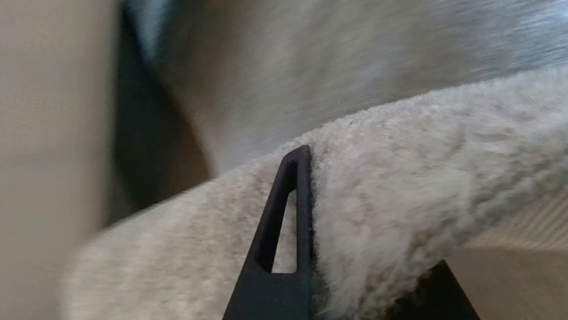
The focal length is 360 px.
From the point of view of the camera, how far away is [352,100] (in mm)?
265

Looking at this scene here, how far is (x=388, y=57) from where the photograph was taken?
0.770 ft

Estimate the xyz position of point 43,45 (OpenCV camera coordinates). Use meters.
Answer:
(-0.136, -0.064, 0.215)

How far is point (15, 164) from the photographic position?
0.267 m

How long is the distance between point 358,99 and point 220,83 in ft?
0.654

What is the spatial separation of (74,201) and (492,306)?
0.337 m

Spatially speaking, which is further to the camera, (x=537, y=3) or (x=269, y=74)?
(x=269, y=74)

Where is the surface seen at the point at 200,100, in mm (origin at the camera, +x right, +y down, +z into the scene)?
(-102, -72, 456)

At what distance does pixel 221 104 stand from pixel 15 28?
0.746ft

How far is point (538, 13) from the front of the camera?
0.166m

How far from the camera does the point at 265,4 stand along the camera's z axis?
326 millimetres

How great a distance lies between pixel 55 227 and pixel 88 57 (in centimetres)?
18.9

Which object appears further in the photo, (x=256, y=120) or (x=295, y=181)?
(x=256, y=120)

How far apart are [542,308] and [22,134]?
33.3cm

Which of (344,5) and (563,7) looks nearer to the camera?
(563,7)

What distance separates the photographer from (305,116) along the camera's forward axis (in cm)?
30.9

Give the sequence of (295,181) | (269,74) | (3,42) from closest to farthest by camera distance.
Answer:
(295,181) < (3,42) < (269,74)

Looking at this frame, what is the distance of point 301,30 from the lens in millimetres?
295

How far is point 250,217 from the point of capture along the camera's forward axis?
0.143 metres

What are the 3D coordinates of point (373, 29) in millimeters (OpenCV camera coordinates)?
(59, -86, 241)

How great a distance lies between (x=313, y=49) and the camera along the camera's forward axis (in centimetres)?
28.8

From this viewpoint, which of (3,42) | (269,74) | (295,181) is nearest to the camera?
(295,181)

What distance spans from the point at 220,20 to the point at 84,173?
20.1 cm
